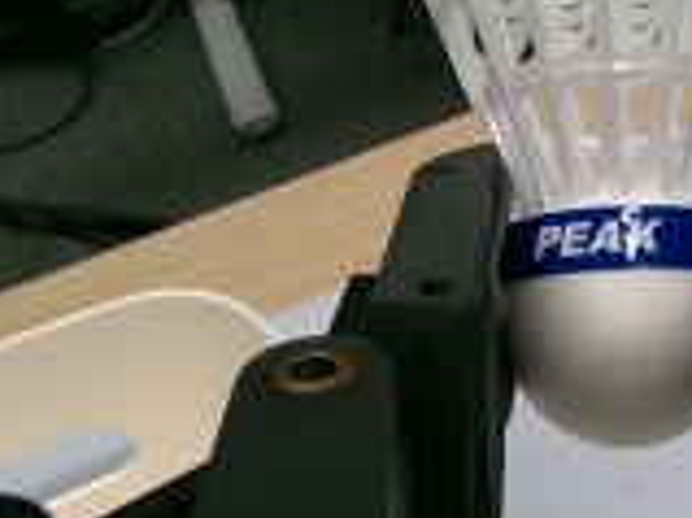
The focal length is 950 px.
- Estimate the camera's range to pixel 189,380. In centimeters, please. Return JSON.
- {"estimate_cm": 26.0}
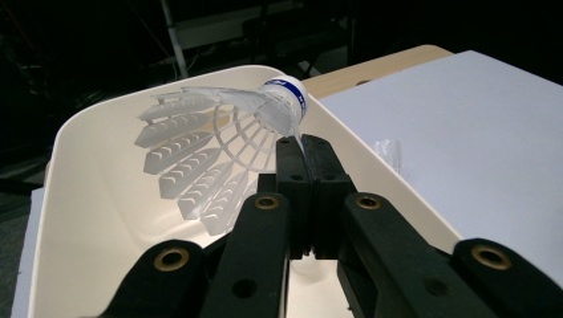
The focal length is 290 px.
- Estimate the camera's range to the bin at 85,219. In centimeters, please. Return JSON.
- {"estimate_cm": 20.3}
